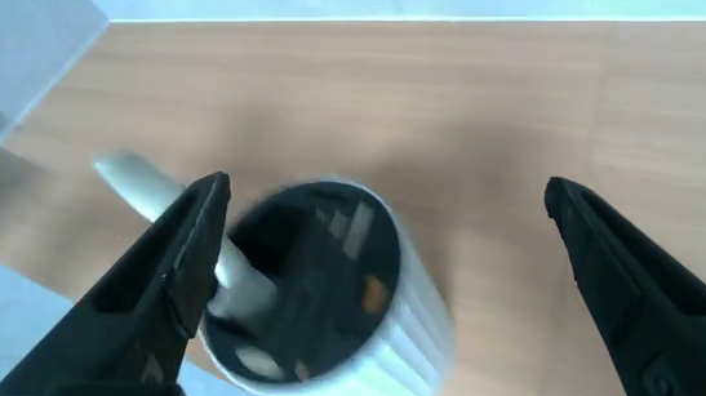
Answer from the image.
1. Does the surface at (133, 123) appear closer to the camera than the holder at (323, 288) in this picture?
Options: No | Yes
No
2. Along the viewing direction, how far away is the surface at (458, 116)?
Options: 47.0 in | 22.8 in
22.8 in
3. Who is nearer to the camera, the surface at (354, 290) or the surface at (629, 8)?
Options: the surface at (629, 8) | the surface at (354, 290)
the surface at (354, 290)
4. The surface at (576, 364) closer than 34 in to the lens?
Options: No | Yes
Yes
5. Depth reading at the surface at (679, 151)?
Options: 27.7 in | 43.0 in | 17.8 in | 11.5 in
17.8 in
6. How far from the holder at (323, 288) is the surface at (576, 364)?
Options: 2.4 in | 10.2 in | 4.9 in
10.2 in
